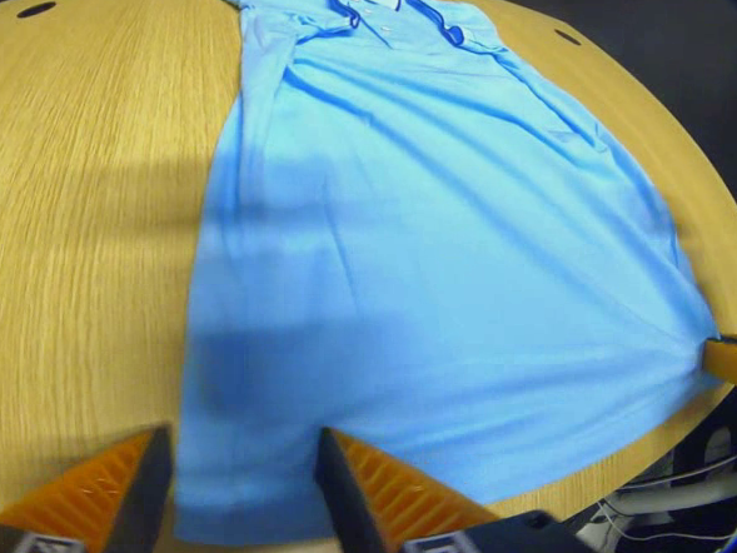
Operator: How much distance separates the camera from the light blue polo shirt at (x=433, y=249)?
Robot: The light blue polo shirt at (x=433, y=249) lies at roughly 20.2 cm from the camera.
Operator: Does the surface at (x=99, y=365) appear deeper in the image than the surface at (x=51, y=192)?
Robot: no
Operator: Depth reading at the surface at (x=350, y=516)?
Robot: The z-distance from the camera to the surface at (x=350, y=516) is 9.7 cm.
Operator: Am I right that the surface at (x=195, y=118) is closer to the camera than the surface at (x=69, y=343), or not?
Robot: no
